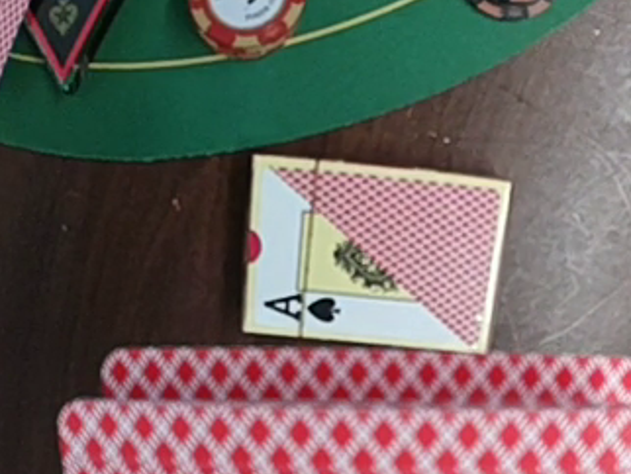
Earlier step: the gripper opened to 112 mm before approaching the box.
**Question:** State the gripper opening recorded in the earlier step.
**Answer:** 112 mm

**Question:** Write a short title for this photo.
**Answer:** Card box beside a green mat

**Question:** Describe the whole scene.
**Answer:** A small box with an ace of spades design and a red patterned section lies on a dark brown surface. Above it is part of a green mat with a yellow line and some poker chips. Two gripper fingers covered in a red and white diamond pattern reach across the bottom.

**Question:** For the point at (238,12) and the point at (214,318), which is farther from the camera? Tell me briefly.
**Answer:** The point at (214,318), by depth.

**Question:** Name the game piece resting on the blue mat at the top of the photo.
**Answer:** The mat is green, not blue, and a red and cream poker chip rests on it.

